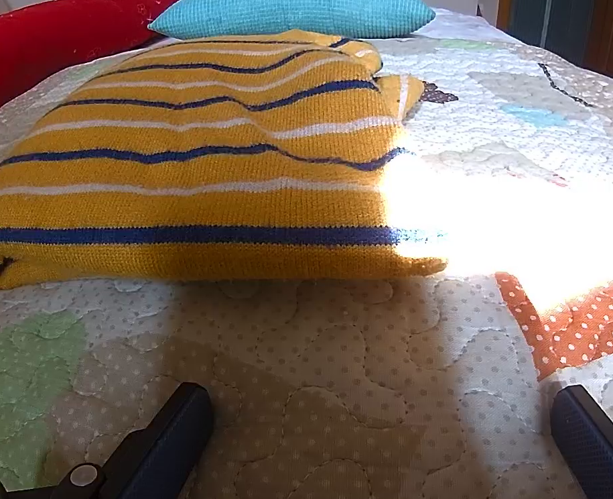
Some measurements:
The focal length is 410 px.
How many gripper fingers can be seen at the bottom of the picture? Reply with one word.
Two
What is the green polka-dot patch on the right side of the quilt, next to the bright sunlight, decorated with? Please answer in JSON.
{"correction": "the polka-dot patch on the right is orange, not green", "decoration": "white dots"}
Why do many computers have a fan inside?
The fan moves air over hot parts such as the processor to keep them from overheating.
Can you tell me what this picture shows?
A folded, striped knitted garment lies on a patchwork quilt in front of a turquoise cushion and something red, with dark gripper fingers at the bottom edge and bright sunlight on the right.
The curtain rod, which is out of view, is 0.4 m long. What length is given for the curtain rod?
0.4 m
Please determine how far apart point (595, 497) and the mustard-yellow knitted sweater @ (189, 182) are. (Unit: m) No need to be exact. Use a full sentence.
Point (595, 497) and the mustard-yellow knitted sweater @ (189, 182) sit about 0.15 meters from each other.
